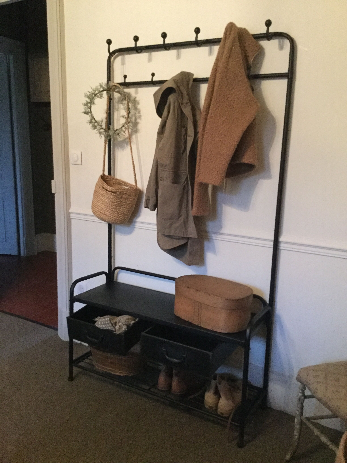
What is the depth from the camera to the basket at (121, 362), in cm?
228.0
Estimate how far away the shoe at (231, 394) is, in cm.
198.6
